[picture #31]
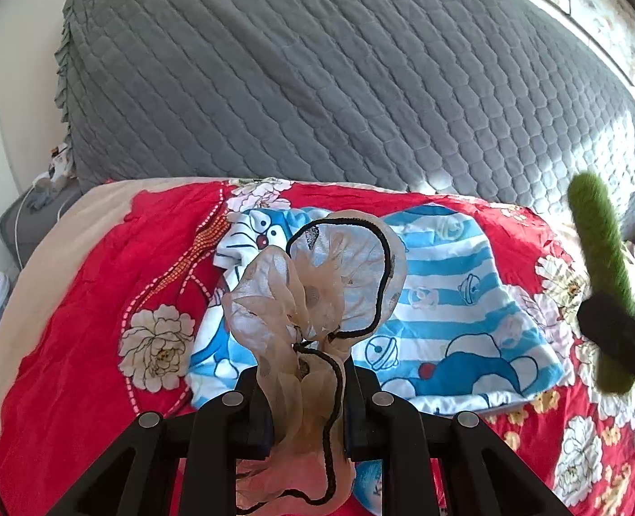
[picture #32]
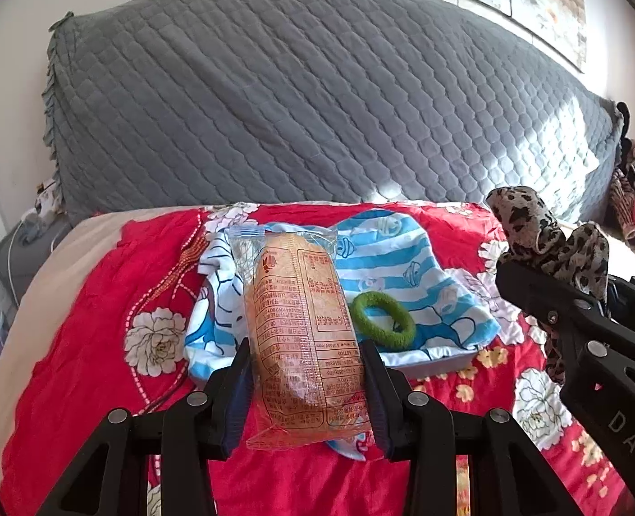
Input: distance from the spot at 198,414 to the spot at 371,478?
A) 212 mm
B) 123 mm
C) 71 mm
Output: A) 212 mm
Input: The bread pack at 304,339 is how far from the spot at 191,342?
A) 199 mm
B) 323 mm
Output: A) 199 mm
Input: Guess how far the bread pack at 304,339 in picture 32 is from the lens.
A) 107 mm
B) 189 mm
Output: A) 107 mm
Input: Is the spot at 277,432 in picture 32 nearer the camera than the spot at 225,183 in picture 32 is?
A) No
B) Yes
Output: B) Yes
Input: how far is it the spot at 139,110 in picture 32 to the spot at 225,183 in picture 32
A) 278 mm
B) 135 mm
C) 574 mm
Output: A) 278 mm
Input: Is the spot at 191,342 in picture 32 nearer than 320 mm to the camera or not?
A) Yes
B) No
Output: A) Yes
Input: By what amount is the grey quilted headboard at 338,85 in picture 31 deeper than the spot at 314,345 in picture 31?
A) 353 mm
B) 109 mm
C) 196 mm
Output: A) 353 mm
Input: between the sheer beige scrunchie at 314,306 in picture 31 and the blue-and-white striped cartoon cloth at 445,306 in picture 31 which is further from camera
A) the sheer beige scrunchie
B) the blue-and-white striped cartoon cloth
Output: B) the blue-and-white striped cartoon cloth
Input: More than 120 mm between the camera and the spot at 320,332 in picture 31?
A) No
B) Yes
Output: A) No
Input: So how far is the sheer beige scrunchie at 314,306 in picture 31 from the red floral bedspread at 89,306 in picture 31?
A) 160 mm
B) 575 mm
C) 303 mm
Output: C) 303 mm
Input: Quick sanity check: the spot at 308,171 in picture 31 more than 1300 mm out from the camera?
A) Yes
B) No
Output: B) No
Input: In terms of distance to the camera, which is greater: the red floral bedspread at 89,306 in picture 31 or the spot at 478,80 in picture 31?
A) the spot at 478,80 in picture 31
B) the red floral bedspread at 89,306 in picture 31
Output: A) the spot at 478,80 in picture 31
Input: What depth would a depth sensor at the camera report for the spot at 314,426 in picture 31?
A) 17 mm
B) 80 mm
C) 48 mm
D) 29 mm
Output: B) 80 mm
